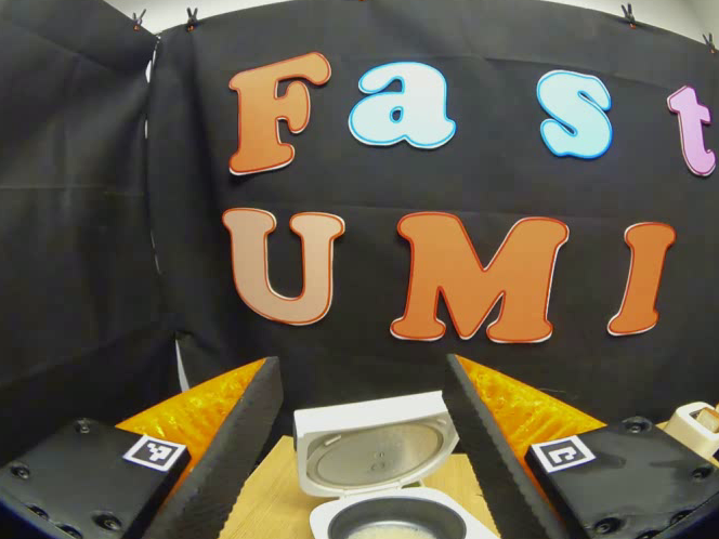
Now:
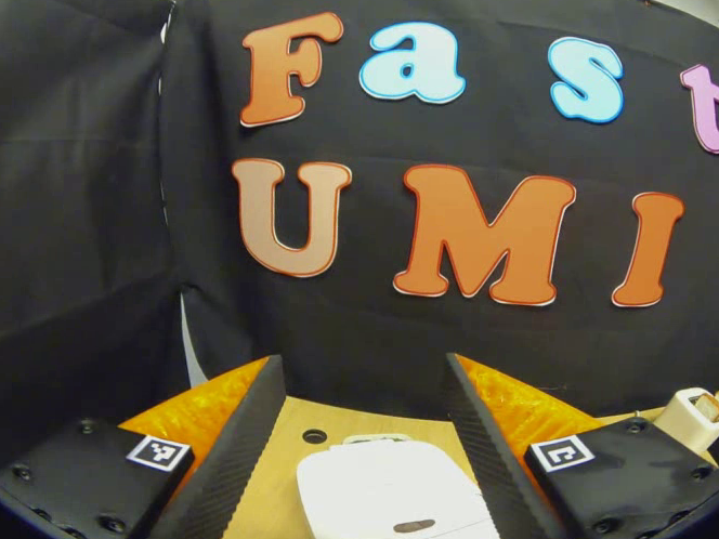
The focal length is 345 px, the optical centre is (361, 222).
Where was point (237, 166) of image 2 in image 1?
[228, 215]
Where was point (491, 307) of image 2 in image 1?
[488, 347]
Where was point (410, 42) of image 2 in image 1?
[399, 84]
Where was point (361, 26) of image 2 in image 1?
[348, 67]
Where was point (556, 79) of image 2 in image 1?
[545, 116]
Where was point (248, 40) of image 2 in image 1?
[235, 82]
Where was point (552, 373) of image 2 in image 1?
hidden
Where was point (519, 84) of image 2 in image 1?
[508, 124]
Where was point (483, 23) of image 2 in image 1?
[471, 60]
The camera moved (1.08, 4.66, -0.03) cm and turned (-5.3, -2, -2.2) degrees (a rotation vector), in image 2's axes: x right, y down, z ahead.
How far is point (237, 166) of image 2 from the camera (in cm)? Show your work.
Match in image 1: (228, 215)
Lens distortion: too large to triangulate
Estimated depth: about 78.7 cm
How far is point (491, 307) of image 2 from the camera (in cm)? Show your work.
Match in image 1: (488, 347)
Lens distortion: too large to triangulate
Estimated depth: about 65.9 cm
